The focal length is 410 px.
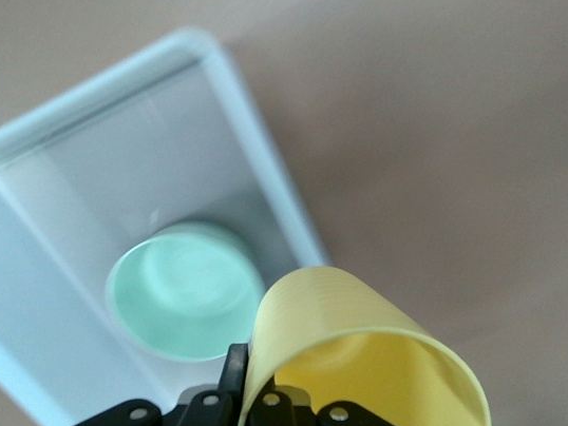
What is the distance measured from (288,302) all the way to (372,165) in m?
0.186

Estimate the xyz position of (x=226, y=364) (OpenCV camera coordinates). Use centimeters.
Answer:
(-2.0, 5.4, 14.4)

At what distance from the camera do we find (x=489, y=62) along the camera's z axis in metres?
0.284

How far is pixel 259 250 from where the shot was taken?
350mm

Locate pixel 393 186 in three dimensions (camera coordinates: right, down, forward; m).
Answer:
(0.086, -0.021, 0.325)

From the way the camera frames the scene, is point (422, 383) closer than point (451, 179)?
Yes

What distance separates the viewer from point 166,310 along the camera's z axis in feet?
1.199

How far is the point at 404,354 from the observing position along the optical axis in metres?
0.183

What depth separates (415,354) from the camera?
0.177m

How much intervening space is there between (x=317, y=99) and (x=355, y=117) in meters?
0.031

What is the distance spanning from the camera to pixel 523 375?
41.3 cm

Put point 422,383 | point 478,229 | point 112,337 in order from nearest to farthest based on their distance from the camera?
point 422,383 → point 478,229 → point 112,337

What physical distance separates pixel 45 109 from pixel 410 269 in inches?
12.47

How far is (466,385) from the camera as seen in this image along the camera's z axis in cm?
14.3

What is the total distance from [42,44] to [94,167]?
3.61 inches

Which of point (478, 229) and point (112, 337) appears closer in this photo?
point (478, 229)

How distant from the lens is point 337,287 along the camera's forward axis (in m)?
0.163

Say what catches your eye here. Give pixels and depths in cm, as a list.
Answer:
- pale mint-green round bowl [186, 289]: 36.6 cm
